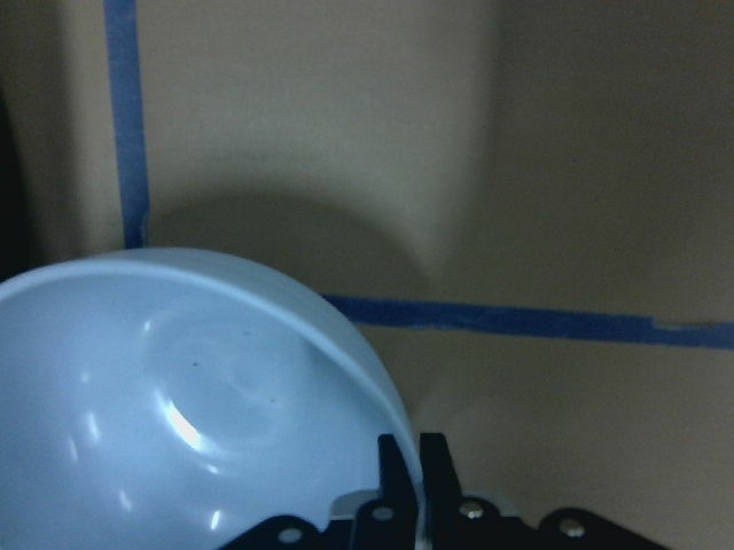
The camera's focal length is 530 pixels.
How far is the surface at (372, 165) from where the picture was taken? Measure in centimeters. 18.1 centimeters.
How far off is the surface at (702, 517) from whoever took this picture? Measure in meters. 0.207 meters.
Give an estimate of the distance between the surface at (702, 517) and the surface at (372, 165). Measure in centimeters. 18.7 centimeters.
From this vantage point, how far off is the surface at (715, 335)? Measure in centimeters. 18.8 centimeters.
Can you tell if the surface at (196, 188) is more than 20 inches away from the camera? No.
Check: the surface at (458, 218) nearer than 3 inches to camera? No.
